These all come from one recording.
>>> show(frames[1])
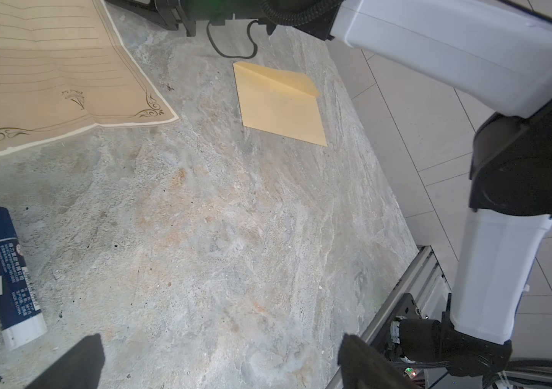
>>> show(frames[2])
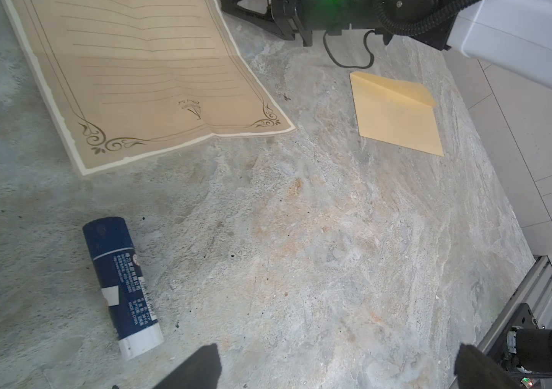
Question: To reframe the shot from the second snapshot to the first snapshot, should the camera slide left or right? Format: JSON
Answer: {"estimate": "right"}

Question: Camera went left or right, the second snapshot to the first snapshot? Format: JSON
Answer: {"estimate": "right"}

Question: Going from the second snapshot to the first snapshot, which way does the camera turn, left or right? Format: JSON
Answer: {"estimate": "right"}

